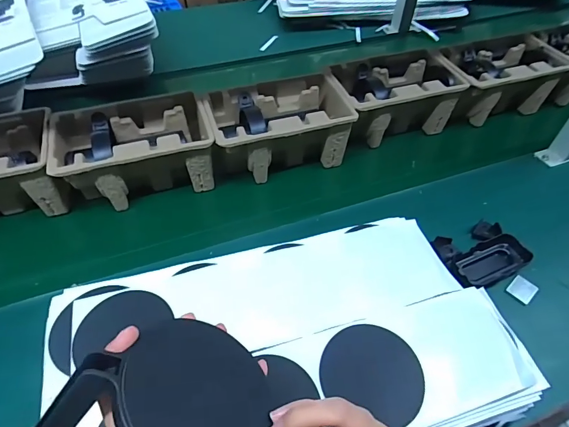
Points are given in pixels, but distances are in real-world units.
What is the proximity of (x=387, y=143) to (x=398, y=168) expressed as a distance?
6.3 cm

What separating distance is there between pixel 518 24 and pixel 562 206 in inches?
32.53

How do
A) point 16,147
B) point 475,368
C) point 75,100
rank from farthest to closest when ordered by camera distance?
point 75,100
point 16,147
point 475,368

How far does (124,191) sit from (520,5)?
124.3 centimetres

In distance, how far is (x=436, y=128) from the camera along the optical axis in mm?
733

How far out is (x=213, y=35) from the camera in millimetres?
1040

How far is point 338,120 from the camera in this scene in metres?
0.58

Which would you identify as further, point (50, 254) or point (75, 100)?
point (75, 100)

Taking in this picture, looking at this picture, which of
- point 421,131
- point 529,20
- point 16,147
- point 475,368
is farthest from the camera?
point 529,20

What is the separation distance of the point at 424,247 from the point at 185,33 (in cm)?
90.3

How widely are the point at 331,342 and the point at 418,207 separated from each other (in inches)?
13.45

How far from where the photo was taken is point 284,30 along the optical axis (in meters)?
1.02

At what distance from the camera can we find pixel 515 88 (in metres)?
0.75

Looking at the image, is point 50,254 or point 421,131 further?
point 421,131

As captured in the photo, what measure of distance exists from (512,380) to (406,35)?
0.98m

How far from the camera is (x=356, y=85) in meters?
0.70

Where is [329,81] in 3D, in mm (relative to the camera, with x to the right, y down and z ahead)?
(79, -230, 663)

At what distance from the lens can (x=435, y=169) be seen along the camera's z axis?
78.9cm

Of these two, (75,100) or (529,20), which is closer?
(75,100)

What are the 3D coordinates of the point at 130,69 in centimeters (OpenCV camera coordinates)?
(-32.6, -30.5, 80.8)

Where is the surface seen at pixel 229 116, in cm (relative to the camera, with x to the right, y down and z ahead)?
(-9.4, -16.4, 64.5)

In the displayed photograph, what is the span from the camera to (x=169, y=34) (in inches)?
40.62

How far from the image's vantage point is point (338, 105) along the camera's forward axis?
63.3cm
